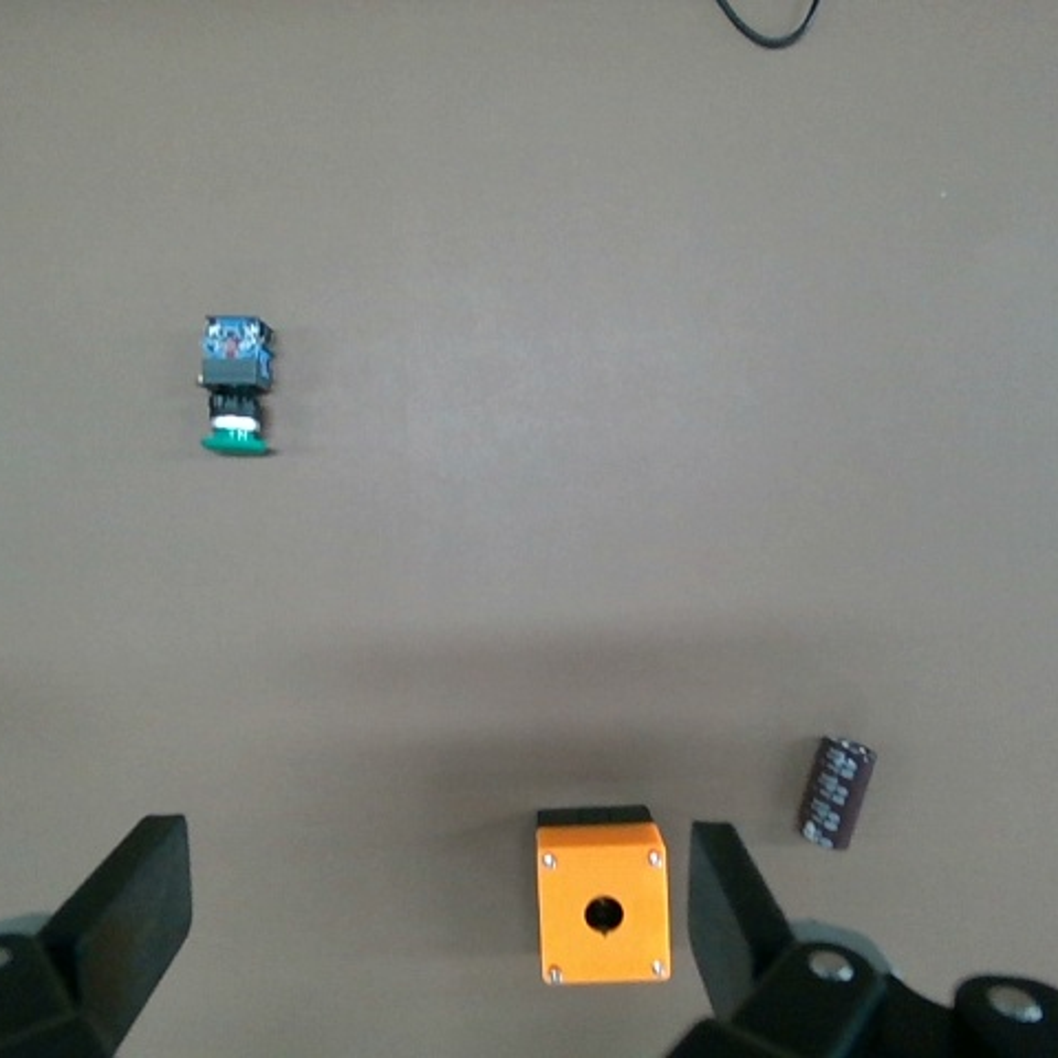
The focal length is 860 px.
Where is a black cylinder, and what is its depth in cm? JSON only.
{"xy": [838, 790], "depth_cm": 50.5}
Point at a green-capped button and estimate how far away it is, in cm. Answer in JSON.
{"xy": [236, 386], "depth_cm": 50.2}
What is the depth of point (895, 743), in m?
0.529
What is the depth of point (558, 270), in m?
0.519
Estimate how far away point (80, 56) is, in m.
0.520
